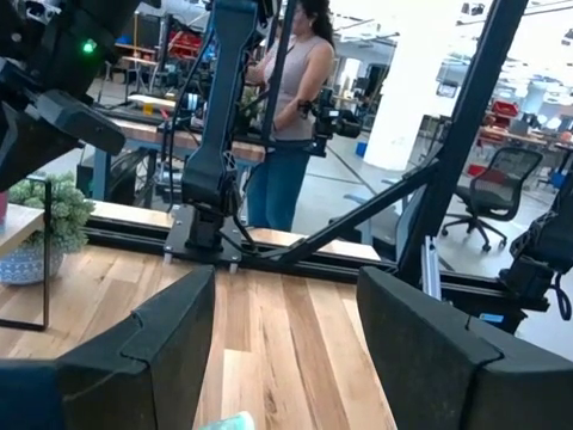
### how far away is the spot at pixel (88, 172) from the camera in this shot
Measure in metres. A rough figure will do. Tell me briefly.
I'd estimate 1.9 meters.

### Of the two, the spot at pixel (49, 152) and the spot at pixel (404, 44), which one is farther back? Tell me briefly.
The spot at pixel (404, 44) sits farther back.

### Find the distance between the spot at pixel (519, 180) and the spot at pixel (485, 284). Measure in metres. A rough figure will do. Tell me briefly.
About 3.5 meters.

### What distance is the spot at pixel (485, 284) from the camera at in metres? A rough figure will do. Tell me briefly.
Roughly 0.8 meters from the viewpoint.

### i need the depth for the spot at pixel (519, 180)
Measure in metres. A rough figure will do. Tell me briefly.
3.7 meters.

